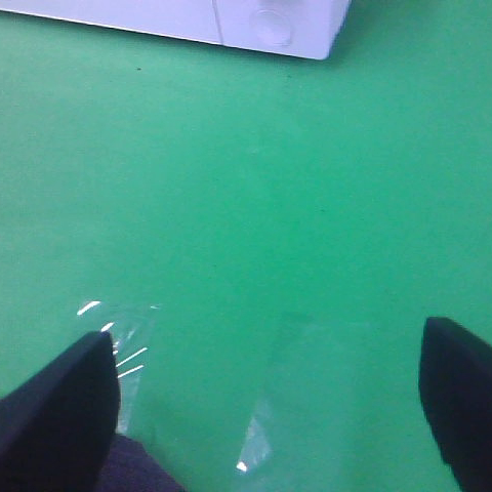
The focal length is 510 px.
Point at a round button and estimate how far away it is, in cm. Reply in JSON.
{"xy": [274, 30], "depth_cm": 40.5}
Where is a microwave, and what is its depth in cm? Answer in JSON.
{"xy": [296, 28], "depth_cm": 39.5}
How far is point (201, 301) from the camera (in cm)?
35.4
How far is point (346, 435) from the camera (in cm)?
30.9
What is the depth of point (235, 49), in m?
0.447
